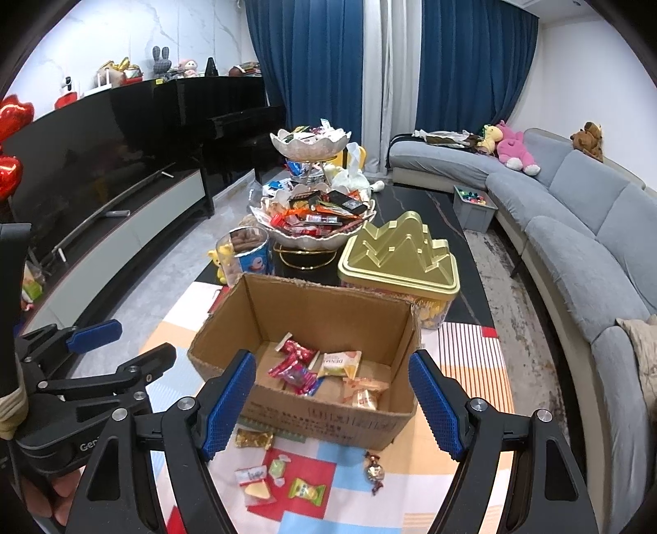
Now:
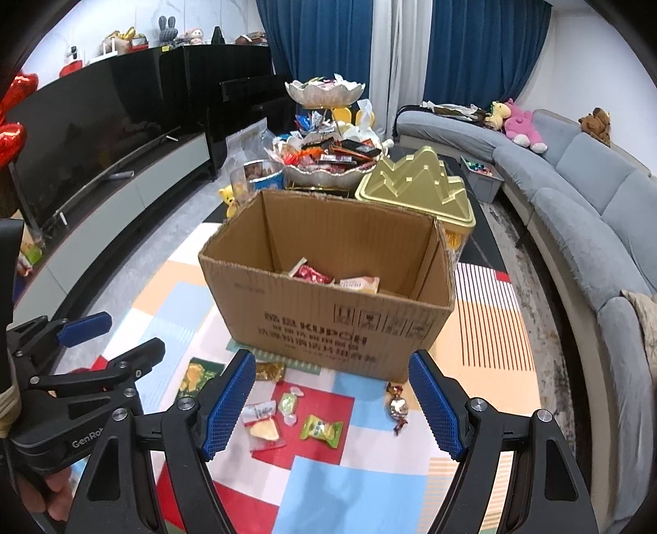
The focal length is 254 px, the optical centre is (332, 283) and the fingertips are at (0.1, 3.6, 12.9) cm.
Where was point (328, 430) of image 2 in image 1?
[312, 492]
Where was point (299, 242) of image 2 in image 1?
[284, 319]
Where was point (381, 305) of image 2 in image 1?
[348, 412]
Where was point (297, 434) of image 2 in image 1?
[286, 494]
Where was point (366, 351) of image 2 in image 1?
[342, 433]
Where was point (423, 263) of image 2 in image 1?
[401, 343]
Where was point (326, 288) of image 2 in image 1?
[300, 398]
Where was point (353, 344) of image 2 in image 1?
[330, 429]
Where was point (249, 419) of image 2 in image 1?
[244, 480]
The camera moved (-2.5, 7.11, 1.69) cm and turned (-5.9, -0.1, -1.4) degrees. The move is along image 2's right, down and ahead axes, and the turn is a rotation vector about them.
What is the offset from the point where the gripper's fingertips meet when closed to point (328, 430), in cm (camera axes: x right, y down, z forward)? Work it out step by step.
In image 1: (312, 492)
Lens distortion: too large to triangulate
Estimated depth ≈ 23.3 cm
Right of the camera ≈ -0.4 cm
Down from the camera ≈ 15.3 cm
From the fingertips = (right, down, depth) - fingertips = (-0.4, 15.3, 23.3) - (0.1, 3.6, 12.9) = (-0.5, 11.7, 10.4) cm
Between the fingers? no
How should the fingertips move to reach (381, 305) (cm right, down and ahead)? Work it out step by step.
In image 1: (348, 412)
Lens distortion: too large to triangulate
Estimated depth ≈ 18.6 cm
Right of the camera = (x - centre x) * depth / focal length = (381 - 332) * 18.6 / 254 = 3.6 cm
Down from the camera = (y - centre y) * depth / focal length = (305 - 283) * 18.6 / 254 = 1.6 cm
From the fingertips = (right, down, depth) - fingertips = (3.6, 1.6, 18.6) - (0.1, 3.6, 12.9) = (3.5, -2.0, 5.7) cm
Between the fingers? no
